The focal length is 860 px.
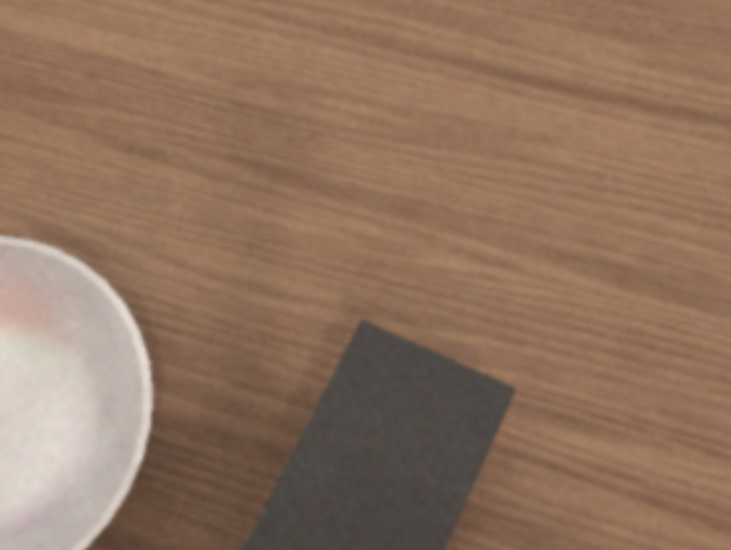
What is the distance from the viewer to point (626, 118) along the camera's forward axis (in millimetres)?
407

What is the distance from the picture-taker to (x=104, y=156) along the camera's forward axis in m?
0.40

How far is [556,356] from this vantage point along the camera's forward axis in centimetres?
35.9

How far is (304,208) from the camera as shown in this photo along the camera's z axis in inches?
15.17

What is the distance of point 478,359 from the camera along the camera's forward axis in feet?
1.17

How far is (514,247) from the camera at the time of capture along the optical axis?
0.38 metres

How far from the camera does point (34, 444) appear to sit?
33.5 cm
